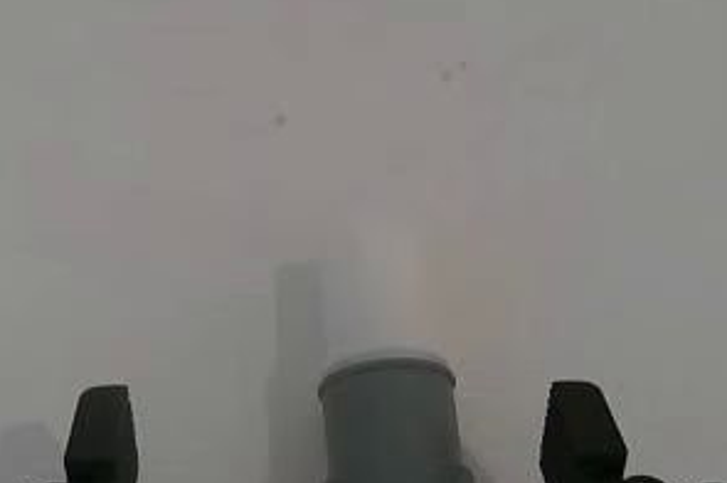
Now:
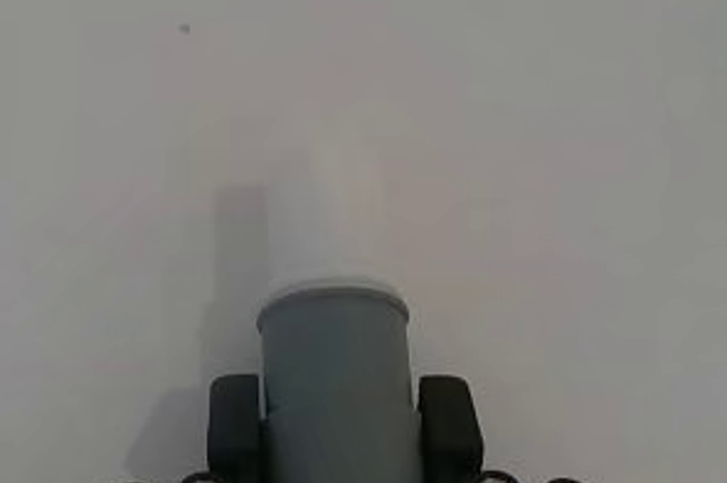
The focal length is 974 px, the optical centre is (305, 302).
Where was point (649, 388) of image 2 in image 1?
[714, 449]
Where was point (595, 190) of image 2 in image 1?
[659, 264]
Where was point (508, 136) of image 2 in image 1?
[577, 215]
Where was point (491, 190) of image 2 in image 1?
[562, 266]
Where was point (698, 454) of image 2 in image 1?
out of view
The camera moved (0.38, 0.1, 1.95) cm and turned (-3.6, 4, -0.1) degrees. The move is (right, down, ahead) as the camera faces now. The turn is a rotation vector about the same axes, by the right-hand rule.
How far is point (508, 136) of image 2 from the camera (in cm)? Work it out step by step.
In image 1: (577, 215)
Lens distortion: small
Corrected for the turn = (577, 215) rotated by (3.6, -4, 0.1) degrees = (507, 155)
Disparity in y = 155 - 136 = 19 px
Pixels from centre = 155 - 302 = -147 px
Depth = (focal length * move down - pixels from centre * move ahead) / disparity = (974 * 0.1 - (-147) * 1.95) / 19 = (97.4 - (-286.65)) / 19 = 384.05 / 19 = 20.2 cm
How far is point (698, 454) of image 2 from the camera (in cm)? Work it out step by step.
In image 1: out of view, so can't triangulate
Estimated depth ~ 18.6 cm
